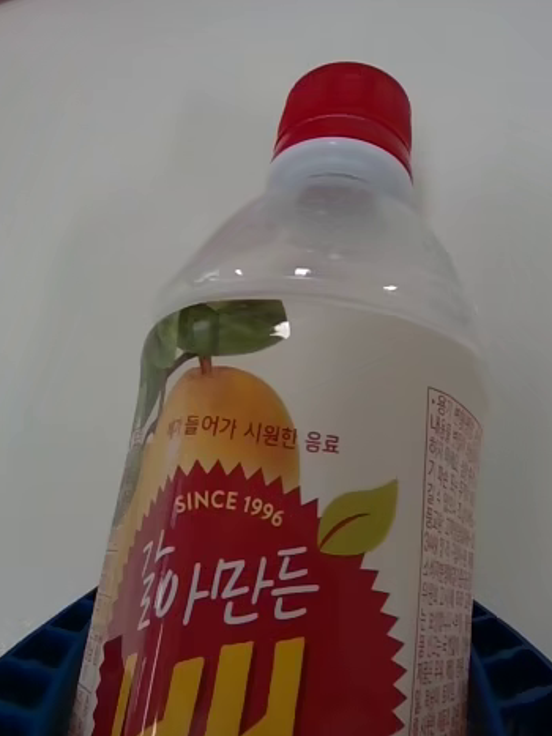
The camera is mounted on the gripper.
(1) is pixel column 358, row 10 closer than 34 centimetres to the camera
(Y/N)
Solution: Y
(2) How far back from the lens is pixel column 281, row 62? [centimeters] No need to be exact. Leave out the unit.
Solution: 20
(3) How far into the scene is pixel column 100, row 16, counting from the camera? [centimeters] No need to be exact. Leave out the unit.
Solution: 21
(4) Depth to pixel column 8, row 29, please. [centimeters] No need to be exact. Leave out the unit.
Solution: 20
(5) Next: pixel column 237, row 703 or pixel column 264, row 123, which is closer to the camera?
Solution: pixel column 237, row 703
(6) Estimate the true distance between pixel column 8, row 29 and pixel column 358, row 10. [centimeters] No need to be exact. Leave out the unit.
Solution: 11
